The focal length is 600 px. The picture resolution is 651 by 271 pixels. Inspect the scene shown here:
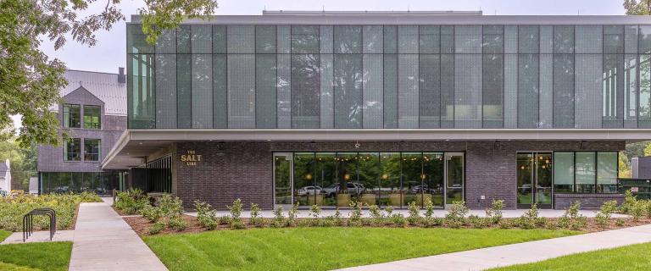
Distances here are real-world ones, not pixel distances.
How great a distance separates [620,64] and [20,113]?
75.1ft

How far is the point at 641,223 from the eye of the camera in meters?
19.6

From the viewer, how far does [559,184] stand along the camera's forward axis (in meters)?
27.1

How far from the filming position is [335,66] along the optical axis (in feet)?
83.1

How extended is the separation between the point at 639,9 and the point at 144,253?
45.2 metres

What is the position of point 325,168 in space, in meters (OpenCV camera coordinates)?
(-0.02, 1.45, 26.84)

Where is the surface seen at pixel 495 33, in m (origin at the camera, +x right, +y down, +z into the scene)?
(7.18, -4.31, 25.47)

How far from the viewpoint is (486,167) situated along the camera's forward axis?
1036 inches

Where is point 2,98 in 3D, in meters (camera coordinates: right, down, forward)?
(-6.55, -0.75, 12.21)

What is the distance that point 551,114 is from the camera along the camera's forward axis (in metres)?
25.5

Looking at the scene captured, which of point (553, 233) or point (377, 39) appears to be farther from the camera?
point (377, 39)

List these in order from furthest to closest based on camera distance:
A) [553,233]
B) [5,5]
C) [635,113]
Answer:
1. [635,113]
2. [553,233]
3. [5,5]

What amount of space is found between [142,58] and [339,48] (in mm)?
8139

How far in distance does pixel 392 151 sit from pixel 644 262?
15.8 meters

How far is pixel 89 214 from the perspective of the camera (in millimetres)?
27109

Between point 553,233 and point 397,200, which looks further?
point 397,200

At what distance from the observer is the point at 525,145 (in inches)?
1047

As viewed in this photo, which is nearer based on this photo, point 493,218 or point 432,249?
point 432,249

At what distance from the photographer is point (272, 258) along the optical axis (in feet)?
41.6

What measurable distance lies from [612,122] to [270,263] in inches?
755

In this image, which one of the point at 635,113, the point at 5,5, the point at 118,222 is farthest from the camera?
the point at 635,113

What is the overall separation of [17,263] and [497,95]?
19.3 m

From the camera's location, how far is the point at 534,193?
2692cm
